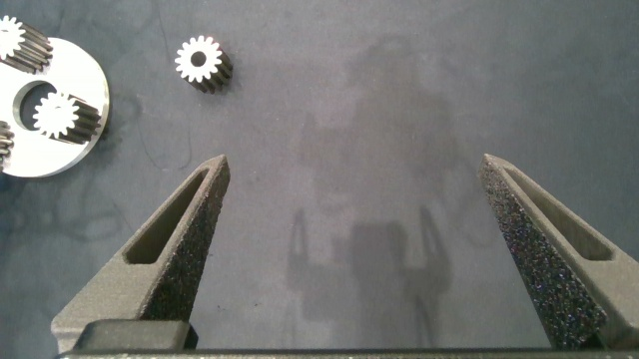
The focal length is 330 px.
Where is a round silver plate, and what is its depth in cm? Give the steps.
Pixel: (43, 156)
Edges: (54, 38), (54, 174)
Size in the image = 174 − 38 = 136 px
Real size ≈ 13.1 cm
Depth = focal length × real size ÷ size in the image = 330 × 13.1 ÷ 136 = 31.8 cm
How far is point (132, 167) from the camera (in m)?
0.299
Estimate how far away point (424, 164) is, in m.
0.272
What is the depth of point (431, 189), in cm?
26.9
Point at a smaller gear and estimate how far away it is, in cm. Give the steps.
Pixel: (67, 118)
Edges: (62, 140), (71, 96)
Size in the image = √((71 − 62)² + (140 − 96)²) = 45 px
Real size ≈ 3.9 cm
Depth = focal length × real size ÷ size in the image = 330 × 3.9 ÷ 45 = 28.6 cm
